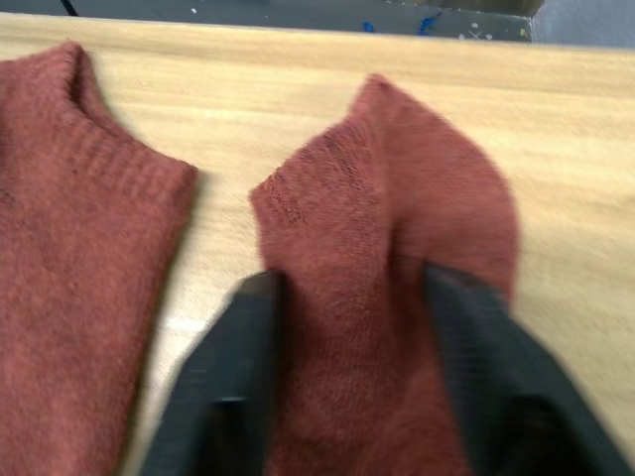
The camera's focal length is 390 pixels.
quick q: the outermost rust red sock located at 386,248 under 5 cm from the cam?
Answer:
nope
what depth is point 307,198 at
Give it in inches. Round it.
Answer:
4 in
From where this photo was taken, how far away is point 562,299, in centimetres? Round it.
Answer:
10 cm
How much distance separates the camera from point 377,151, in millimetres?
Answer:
102 mm
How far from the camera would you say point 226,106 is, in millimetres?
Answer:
128 mm
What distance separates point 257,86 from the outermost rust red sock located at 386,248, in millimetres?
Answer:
72 mm
